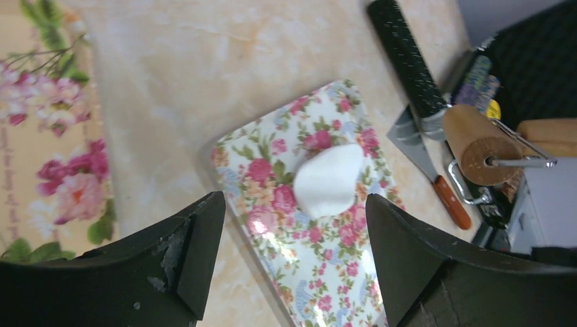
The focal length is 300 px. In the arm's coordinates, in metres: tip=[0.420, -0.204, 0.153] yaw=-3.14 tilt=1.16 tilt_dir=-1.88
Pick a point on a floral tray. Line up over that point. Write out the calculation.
Floral tray: pixel (313, 251)
Spot straight below the gripper: (207, 209)
Error right in the picture ≈ 0.119 m
Error up in the picture ≈ -0.042 m
Picture right, in the arm's axes = (cos(yaw), sin(yaw)) = (cos(-3.14), sin(-3.14)) = (-1.000, -0.002)
Picture up, in the arm's axes = (-sin(yaw), cos(yaw)) = (0.002, -1.000)
Move = error right * picture right + error up * picture up = 0.119 * (-1.000, -0.002) + (-0.042) * (0.002, -1.000) = (-0.119, 0.042) m
New position = tip + move = (0.420, -0.204) + (-0.119, 0.042) = (0.301, -0.162) m
Distance to move = sqrt((-0.119)^2 + 0.042^2) = 0.126 m
Already lined up (within 0.02 m)? 0.126 >= 0.02, so no
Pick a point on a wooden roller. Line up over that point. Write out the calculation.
Wooden roller: pixel (480, 143)
Spot straight below the gripper: (207, 209)
Error right in the picture ≈ 0.085 m
Error up in the picture ≈ 0.032 m
Picture right, in the arm's axes = (cos(yaw), sin(yaw)) = (cos(-3.14), sin(-3.14)) = (-1.000, -0.002)
Picture up, in the arm's axes = (-sin(yaw), cos(yaw)) = (0.002, -1.000)
Move = error right * picture right + error up * picture up = 0.085 * (-1.000, -0.002) + 0.032 * (0.002, -1.000) = (-0.085, -0.032) m
New position = tip + move = (0.420, -0.204) + (-0.085, -0.032) = (0.335, -0.236) m
Distance to move = sqrt((-0.085)^2 + (-0.032)^2) = 0.091 m
Already lined up (within 0.02 m)? 0.091 >= 0.02, so no
